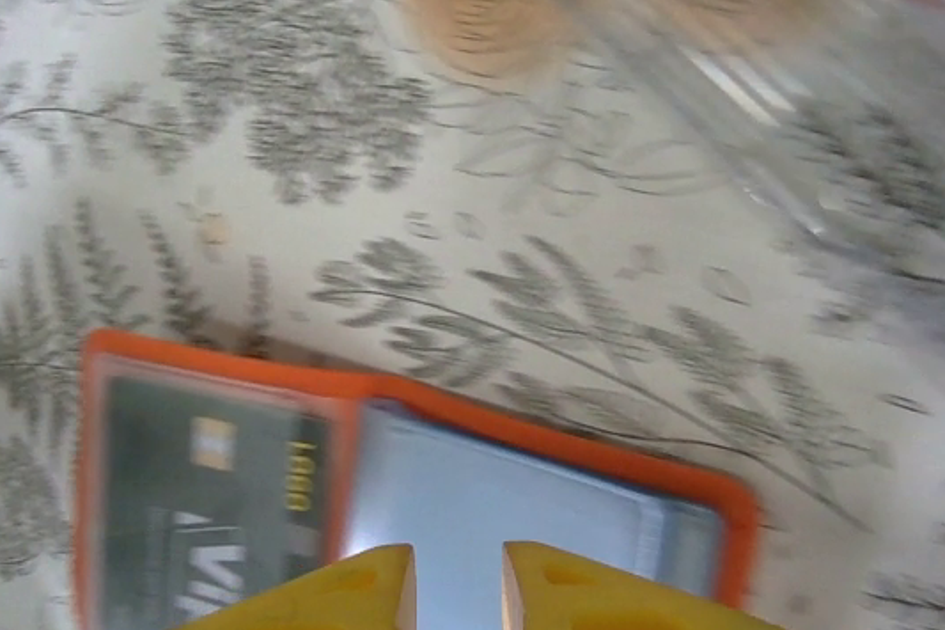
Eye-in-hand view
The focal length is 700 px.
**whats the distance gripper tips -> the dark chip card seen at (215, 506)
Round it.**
3 in

